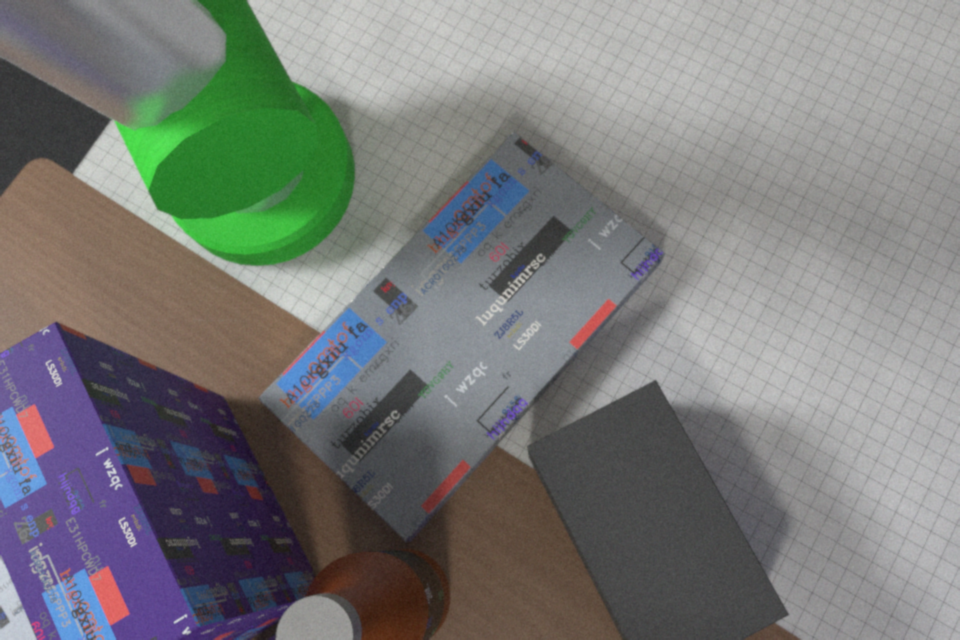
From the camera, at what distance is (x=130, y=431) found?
1.325 ft

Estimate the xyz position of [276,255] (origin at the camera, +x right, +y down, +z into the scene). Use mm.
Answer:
(-140, -44, 605)

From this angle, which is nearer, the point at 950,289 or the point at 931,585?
the point at 931,585

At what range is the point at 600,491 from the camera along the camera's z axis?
0.497 metres

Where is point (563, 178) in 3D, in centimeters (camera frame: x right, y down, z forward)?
(5.7, -9.6, 59.9)

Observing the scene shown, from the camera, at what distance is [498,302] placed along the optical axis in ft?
1.907

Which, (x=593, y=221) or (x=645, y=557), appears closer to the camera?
(x=645, y=557)

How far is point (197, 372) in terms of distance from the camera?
60.8cm

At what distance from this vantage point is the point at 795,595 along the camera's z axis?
54.9 cm

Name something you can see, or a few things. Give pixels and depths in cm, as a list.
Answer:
- box [653, 525]: 49.1 cm

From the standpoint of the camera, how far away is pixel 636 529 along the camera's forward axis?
1.611 ft

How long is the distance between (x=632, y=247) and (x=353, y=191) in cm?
20.3

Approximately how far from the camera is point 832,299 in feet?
1.941

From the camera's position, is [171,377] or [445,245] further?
[445,245]

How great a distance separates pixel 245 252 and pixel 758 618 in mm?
390

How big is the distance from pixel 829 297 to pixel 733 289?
0.063 metres

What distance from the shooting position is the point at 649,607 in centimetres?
48.1

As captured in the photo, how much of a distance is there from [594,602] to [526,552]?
5.2cm
